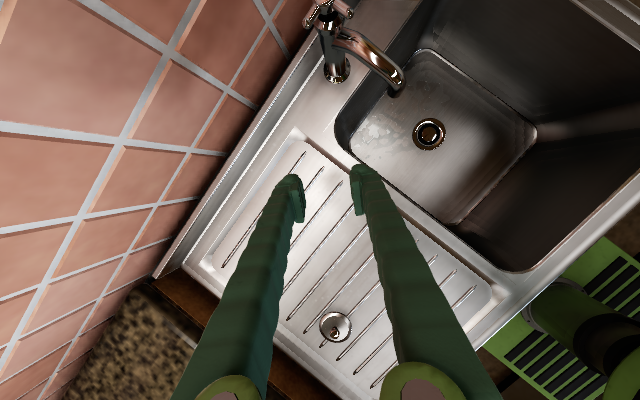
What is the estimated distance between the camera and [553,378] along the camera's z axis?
2.581 feet

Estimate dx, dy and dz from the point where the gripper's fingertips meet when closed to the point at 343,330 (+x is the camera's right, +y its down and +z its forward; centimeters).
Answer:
(4.0, 27.5, 23.4)

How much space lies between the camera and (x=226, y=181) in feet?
1.379

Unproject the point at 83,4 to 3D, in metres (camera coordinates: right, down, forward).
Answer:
(-0.151, -0.125, 0.147)

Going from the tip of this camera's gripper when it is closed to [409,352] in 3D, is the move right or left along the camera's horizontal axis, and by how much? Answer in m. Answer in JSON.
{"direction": "right", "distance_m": 0.017}

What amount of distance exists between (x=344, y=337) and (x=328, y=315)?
55 millimetres

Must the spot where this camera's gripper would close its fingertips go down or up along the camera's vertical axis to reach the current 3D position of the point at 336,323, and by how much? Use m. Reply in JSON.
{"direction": "down", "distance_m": 0.261}

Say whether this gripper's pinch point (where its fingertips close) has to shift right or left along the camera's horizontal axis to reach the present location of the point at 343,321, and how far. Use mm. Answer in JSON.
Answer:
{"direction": "right", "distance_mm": 40}

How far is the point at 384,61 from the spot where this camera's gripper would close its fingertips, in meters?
0.173

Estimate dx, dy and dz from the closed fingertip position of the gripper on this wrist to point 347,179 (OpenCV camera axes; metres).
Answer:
(0.045, -0.029, 0.205)

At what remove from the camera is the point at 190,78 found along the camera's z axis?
0.247 metres

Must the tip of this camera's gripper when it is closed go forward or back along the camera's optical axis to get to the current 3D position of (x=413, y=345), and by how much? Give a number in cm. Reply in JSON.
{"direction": "back", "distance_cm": 17.0}

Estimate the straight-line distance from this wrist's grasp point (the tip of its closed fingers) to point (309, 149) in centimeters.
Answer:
22.7

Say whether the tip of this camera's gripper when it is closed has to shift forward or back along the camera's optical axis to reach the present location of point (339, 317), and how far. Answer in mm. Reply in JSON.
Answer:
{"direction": "forward", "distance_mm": 232}

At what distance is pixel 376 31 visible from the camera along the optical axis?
0.394m

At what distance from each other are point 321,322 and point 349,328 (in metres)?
0.058

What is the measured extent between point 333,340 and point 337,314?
0.190 ft

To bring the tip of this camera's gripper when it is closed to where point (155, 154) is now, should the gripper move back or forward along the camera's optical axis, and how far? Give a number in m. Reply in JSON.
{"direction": "forward", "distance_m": 0.043}

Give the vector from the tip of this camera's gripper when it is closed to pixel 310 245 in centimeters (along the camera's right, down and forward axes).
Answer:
(-2.6, 10.2, 23.2)

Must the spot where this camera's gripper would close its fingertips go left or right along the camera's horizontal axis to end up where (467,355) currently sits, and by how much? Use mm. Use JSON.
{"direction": "right", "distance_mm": 30}
